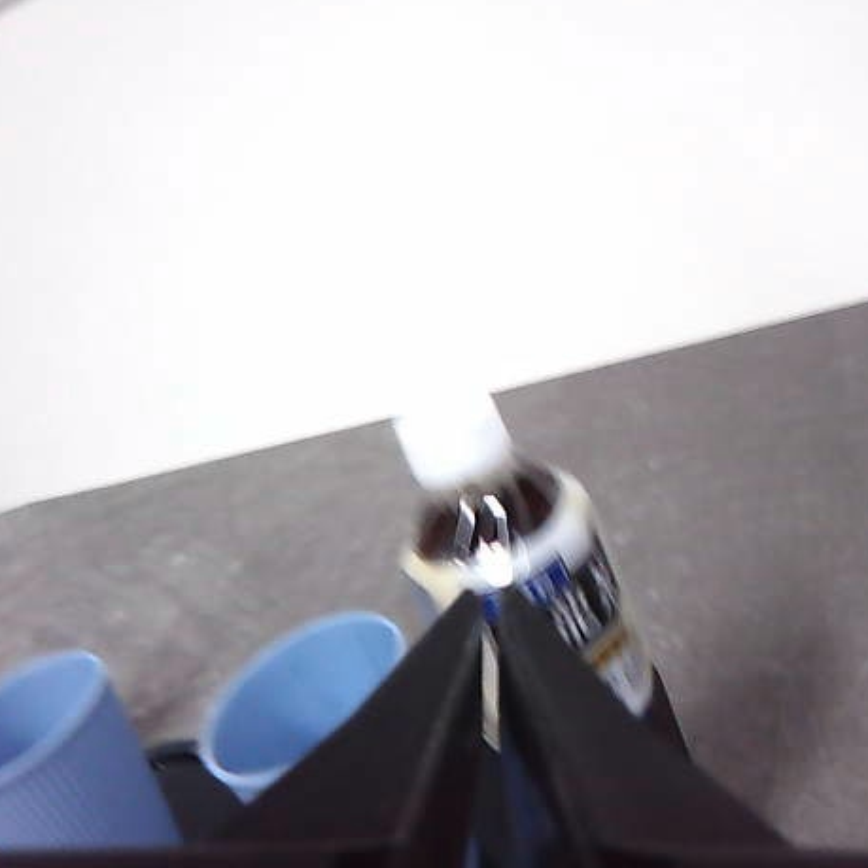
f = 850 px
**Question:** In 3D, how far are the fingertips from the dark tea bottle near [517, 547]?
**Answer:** 12.0 cm

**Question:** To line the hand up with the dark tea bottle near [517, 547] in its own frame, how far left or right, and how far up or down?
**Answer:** right: 0.8 cm, then down: 5.2 cm

